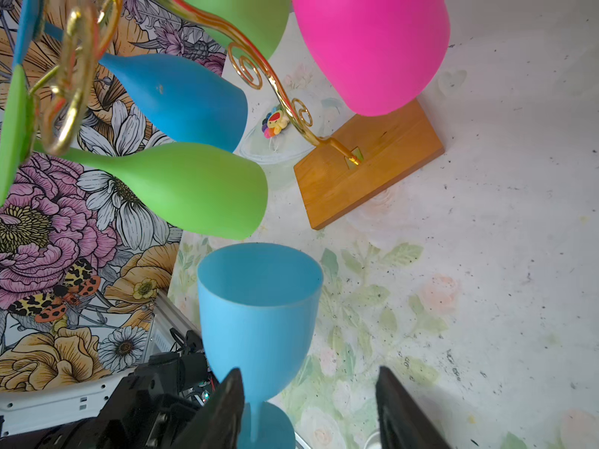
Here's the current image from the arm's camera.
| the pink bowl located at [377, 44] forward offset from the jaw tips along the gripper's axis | 10.9 cm |
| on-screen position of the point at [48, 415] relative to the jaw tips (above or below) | below |
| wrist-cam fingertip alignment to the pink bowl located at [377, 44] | right: 4.0 cm / up: 11.5 cm |
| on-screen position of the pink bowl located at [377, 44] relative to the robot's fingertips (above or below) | above |
